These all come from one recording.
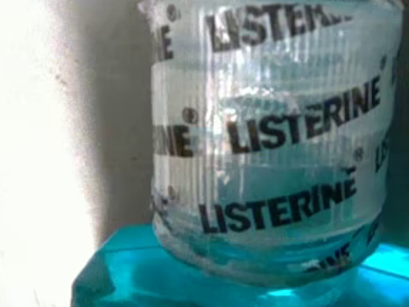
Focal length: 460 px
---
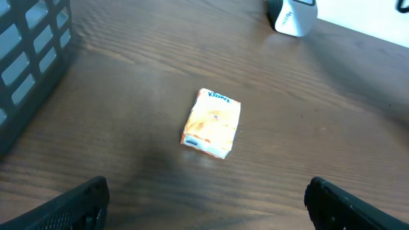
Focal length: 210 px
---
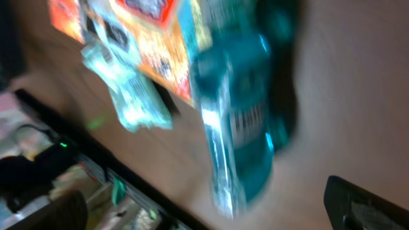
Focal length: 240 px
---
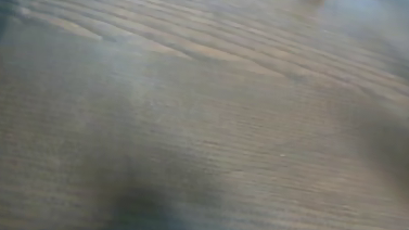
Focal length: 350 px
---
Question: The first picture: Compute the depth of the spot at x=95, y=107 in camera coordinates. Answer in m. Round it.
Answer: 0.10

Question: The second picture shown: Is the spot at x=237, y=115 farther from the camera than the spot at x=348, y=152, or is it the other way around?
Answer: spot at x=348, y=152

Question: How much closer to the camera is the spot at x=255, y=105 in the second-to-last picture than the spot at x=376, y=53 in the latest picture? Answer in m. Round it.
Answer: 0.21

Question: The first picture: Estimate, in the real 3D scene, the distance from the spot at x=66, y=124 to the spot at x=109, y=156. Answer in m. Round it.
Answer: 0.01

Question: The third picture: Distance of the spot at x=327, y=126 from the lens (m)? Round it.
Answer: 0.19

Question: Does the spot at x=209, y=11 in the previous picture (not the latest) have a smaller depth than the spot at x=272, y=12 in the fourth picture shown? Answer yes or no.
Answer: Yes.

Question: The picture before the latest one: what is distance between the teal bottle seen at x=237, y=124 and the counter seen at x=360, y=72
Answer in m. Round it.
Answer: 0.09

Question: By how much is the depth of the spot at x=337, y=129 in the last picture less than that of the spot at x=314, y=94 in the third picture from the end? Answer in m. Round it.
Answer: 0.07

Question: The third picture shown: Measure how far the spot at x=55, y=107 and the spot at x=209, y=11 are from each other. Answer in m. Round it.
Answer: 0.45

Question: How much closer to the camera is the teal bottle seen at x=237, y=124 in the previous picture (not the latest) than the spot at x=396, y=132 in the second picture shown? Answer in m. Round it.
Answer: 0.21

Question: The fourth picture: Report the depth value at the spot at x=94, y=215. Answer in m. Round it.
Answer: 0.20

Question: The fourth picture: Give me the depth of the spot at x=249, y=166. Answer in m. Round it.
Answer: 0.24

